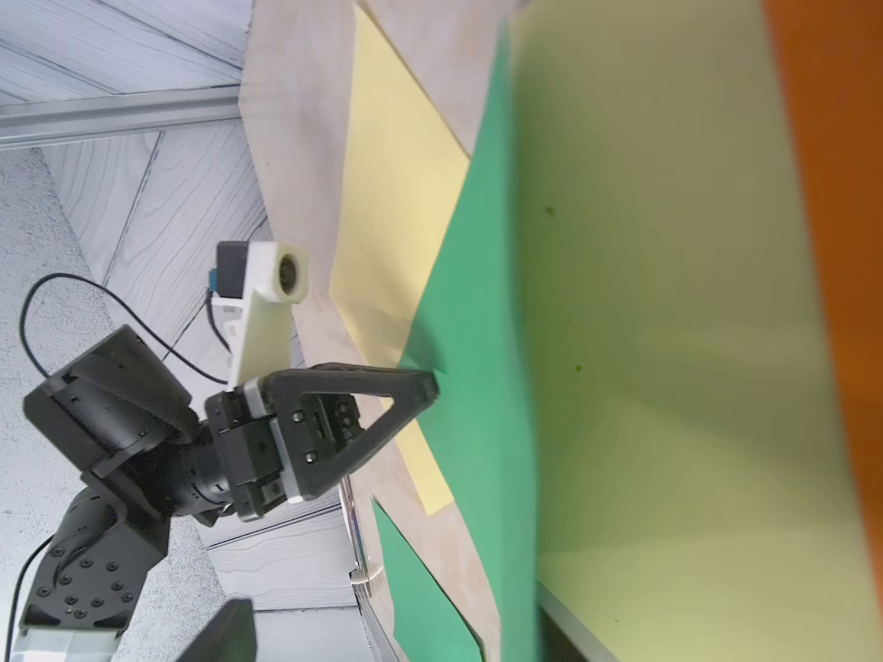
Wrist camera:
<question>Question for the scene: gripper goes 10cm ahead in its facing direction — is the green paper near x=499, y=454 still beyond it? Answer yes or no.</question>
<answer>No</answer>
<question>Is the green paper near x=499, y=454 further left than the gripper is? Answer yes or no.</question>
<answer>No</answer>
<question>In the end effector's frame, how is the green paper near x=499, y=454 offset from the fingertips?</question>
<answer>Right: 5.2cm; down: 2.3cm; forward: 8.5cm</answer>
